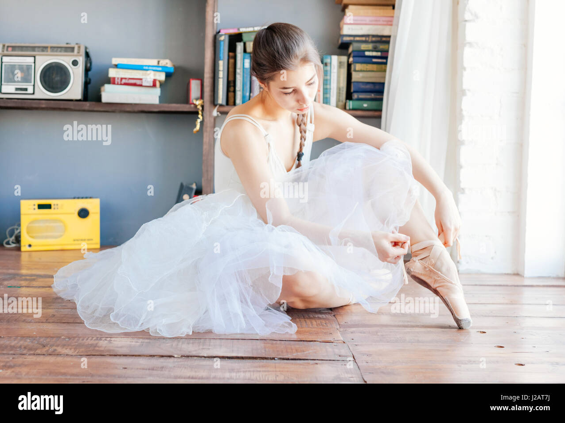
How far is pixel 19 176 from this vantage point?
7.79 feet

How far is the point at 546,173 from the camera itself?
1.77 metres

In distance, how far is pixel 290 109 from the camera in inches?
46.8

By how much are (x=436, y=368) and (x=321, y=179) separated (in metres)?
0.55

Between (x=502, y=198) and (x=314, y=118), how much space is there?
0.87 meters

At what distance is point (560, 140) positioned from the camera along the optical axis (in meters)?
1.76

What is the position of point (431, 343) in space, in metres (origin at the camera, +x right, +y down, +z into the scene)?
(0.31, 0.28, 1.01)

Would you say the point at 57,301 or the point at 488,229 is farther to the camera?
the point at 488,229

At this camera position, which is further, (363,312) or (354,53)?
(354,53)

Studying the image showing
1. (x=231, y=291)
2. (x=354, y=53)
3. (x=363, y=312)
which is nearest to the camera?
(x=231, y=291)

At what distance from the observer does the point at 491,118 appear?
180 centimetres

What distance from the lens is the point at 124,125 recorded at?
2.39 metres

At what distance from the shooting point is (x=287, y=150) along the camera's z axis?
1342 millimetres

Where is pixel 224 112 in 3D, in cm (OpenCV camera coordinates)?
(-28, -47, 231)

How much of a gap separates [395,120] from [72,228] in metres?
1.52

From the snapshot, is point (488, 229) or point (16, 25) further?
point (16, 25)

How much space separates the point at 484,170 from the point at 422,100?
14.4 inches

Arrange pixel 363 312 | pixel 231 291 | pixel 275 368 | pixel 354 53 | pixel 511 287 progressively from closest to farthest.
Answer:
1. pixel 275 368
2. pixel 231 291
3. pixel 363 312
4. pixel 511 287
5. pixel 354 53

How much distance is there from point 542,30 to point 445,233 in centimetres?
105

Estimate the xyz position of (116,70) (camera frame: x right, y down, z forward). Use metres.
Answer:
(-0.76, -0.64, 2.21)

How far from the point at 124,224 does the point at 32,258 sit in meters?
0.52

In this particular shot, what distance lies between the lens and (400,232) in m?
1.22

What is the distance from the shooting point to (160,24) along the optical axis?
237 cm
